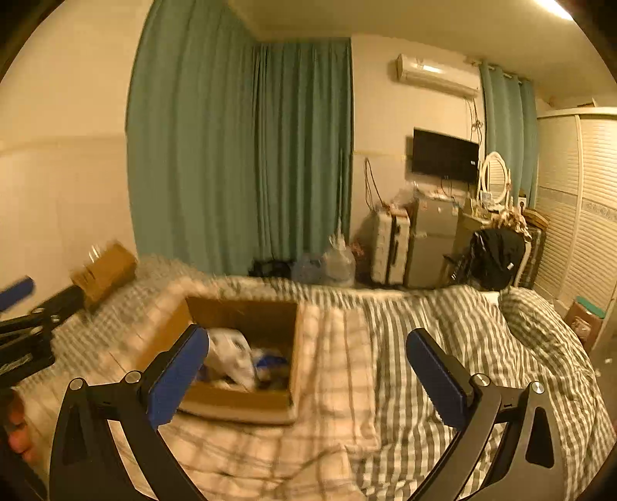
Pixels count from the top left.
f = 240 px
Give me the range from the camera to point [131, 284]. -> 50.6 cm.
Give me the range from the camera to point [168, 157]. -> 97.5 cm.
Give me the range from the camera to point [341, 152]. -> 211.0 cm.
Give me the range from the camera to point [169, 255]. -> 108.6 cm.
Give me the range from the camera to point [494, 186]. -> 178.7 cm.
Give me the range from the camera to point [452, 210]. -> 170.8 cm.
